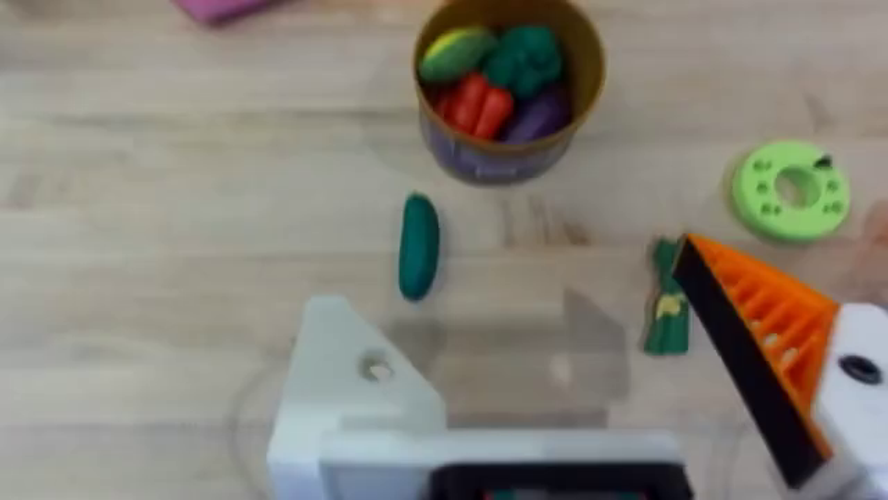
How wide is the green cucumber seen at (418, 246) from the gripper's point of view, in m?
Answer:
Roughly 0.033 metres.
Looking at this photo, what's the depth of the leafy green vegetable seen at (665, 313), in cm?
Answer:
Its depth is about 40.1 centimetres.
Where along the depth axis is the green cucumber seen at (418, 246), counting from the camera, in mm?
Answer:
Estimated at 407 millimetres.
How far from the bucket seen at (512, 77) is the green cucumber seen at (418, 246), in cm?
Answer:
roughly 15.5 centimetres
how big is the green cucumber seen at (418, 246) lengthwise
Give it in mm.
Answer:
Best guess, 88 millimetres.
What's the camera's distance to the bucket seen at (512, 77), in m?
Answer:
I'd say 0.403 metres.
